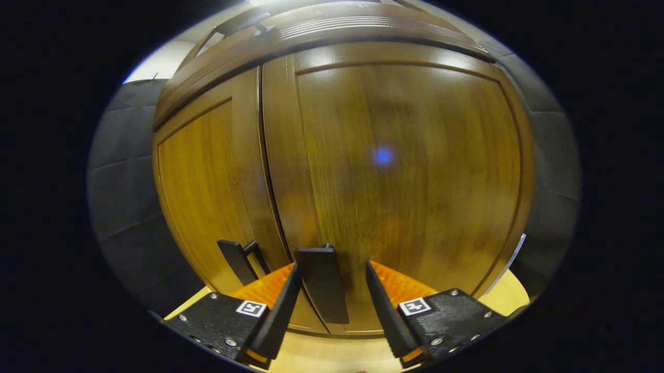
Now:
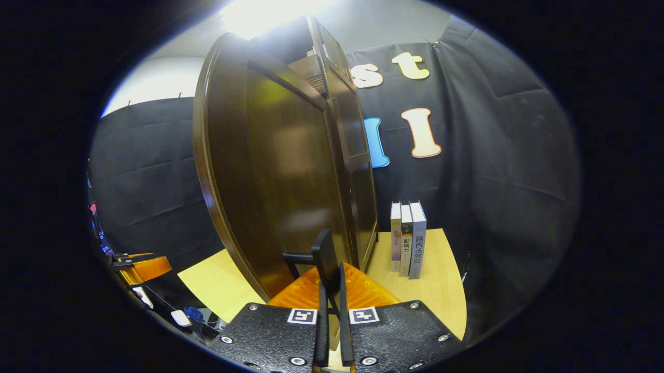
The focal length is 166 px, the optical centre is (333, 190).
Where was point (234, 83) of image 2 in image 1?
moved
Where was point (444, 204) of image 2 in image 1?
hidden
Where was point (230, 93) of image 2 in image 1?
moved
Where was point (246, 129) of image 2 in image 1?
moved
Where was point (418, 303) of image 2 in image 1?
on the gripper
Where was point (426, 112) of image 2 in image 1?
hidden
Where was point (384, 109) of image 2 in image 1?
hidden
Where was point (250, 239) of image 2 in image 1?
on the gripper
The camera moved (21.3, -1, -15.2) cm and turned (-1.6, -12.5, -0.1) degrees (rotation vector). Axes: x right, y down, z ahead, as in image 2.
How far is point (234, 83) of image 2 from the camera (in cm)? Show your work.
Same point in image 1: it moved, so can't triangulate
Depth by eye ~ 8.7 cm
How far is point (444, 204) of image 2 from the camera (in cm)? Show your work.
Same point in image 1: hidden, so can't triangulate
Depth by eye ~ 80.2 cm
